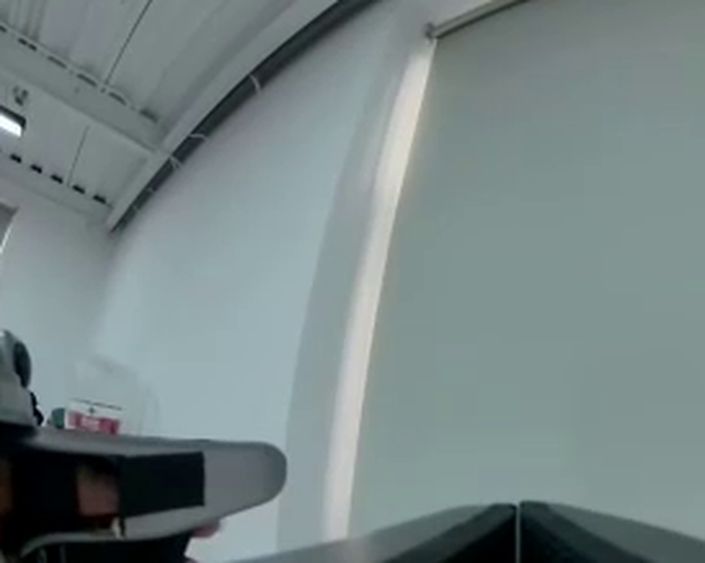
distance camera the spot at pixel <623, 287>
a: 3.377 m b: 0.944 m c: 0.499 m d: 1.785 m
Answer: c
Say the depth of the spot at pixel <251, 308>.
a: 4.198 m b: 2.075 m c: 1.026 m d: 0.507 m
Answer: c
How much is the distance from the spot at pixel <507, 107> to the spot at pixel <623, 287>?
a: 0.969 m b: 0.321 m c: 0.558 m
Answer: c
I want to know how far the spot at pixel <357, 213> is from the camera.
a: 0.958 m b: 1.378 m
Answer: a
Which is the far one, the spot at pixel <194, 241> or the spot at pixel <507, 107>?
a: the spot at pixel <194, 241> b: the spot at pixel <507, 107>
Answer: a
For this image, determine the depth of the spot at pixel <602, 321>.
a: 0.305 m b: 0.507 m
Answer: b
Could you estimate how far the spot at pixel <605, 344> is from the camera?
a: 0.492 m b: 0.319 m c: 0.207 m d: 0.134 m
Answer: a
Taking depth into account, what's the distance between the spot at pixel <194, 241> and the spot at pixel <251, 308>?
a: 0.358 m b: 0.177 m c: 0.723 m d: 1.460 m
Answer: c
